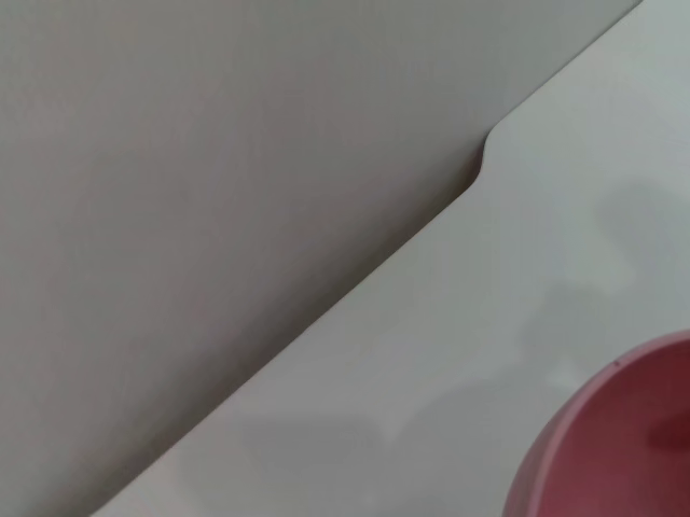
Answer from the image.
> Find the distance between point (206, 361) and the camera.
37.9 cm.
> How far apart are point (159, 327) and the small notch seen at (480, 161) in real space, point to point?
27.3 cm.
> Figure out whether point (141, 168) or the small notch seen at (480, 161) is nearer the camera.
Point (141, 168).
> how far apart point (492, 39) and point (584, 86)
12.0 cm.
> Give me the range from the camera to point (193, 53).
25.4 cm.
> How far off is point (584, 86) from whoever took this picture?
49.2 cm.
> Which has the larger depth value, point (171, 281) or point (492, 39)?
Point (492, 39).
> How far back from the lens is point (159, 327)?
33.2 cm.
